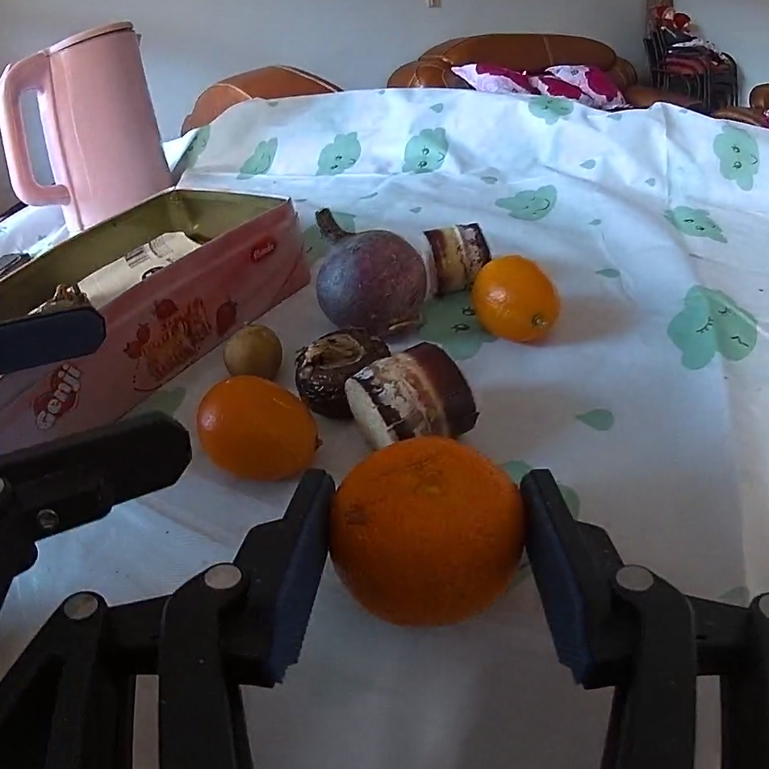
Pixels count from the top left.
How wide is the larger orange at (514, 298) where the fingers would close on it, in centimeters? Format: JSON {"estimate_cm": 3.4}
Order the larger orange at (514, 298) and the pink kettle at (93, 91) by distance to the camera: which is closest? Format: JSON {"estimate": "larger orange"}
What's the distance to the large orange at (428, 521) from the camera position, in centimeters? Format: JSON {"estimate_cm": 9.6}
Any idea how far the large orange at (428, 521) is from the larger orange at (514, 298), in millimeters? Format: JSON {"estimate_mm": 122}
